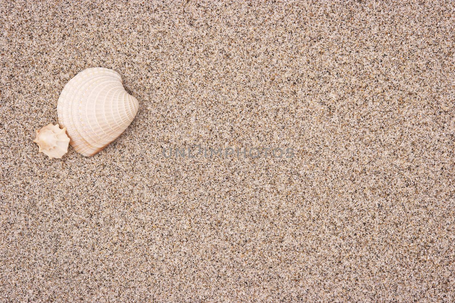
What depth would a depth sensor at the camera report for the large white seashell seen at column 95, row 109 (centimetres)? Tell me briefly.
Approximately 18.5 centimetres.
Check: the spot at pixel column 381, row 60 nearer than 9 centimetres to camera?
no
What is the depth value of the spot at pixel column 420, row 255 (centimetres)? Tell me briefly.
19.4 centimetres, roughly.
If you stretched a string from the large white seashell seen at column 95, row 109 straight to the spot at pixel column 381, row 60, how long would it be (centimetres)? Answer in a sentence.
It comes to 16.8 centimetres.
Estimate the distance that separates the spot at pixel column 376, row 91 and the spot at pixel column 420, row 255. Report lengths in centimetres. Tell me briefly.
Looks like 10.0 centimetres.
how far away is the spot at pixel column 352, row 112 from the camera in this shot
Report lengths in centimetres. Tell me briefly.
Close to 19.6 centimetres.
